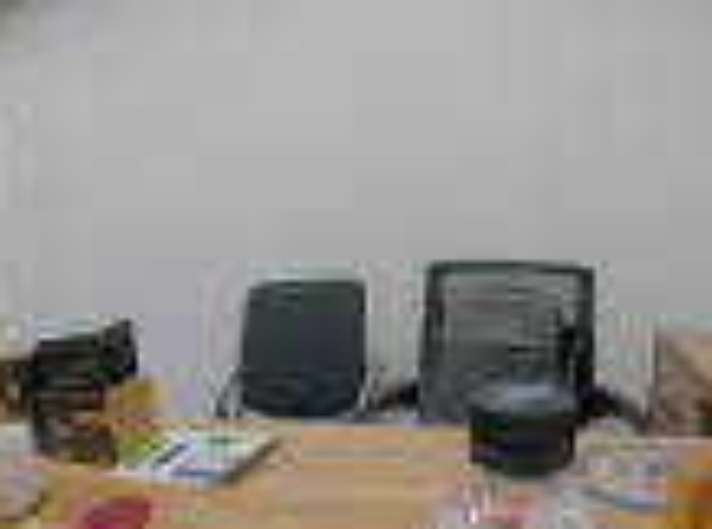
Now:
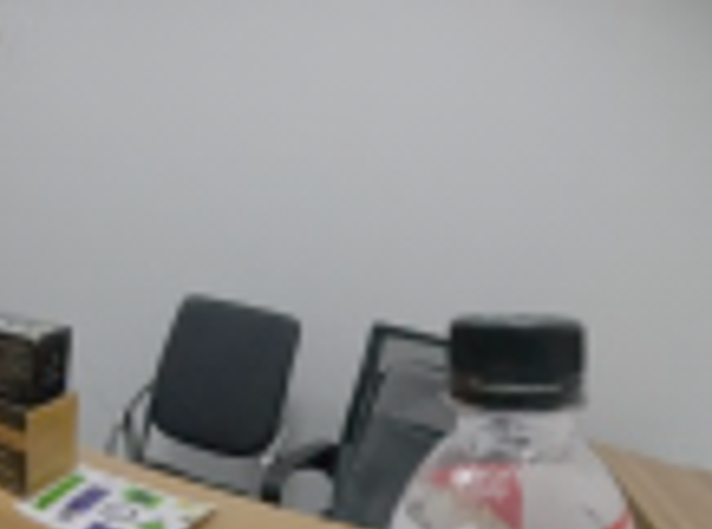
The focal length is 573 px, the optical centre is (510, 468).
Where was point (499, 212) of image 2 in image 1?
[523, 136]
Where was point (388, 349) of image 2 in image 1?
[446, 283]
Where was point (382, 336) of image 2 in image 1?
[438, 273]
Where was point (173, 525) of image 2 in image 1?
[245, 452]
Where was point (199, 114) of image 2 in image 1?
[215, 126]
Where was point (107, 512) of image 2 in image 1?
[189, 458]
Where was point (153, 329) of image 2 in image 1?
[229, 325]
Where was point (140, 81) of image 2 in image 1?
[149, 115]
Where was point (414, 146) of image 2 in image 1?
[425, 98]
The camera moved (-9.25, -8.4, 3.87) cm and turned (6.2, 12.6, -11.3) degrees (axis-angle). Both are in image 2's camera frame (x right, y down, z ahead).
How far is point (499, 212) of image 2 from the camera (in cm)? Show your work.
In image 1: (523, 136)
Lens distortion: too large to triangulate
Depth ~ 154.4 cm
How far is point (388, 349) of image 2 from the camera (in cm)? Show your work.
In image 1: (446, 283)
Lens distortion: too large to triangulate
Depth ~ 131.5 cm
